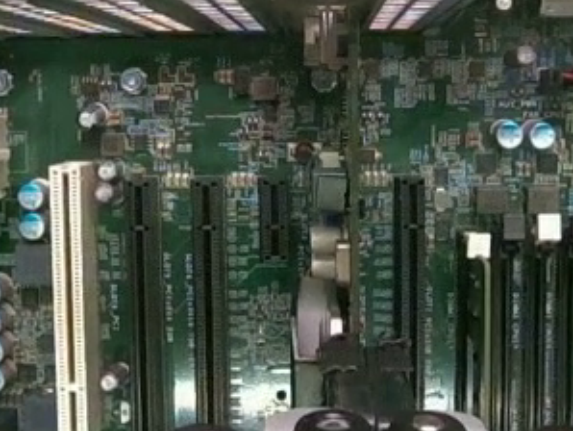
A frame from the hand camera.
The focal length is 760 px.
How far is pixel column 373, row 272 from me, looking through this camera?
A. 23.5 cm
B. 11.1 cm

A. 23.5 cm

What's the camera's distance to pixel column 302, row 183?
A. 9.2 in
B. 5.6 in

A. 9.2 in

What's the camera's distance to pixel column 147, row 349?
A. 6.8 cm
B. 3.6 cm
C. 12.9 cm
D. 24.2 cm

D. 24.2 cm

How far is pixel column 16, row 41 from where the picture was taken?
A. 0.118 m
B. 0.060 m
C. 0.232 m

C. 0.232 m

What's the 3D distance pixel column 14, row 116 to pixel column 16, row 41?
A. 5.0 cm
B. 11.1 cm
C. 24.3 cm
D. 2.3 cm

D. 2.3 cm

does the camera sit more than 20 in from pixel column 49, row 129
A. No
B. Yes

A. No

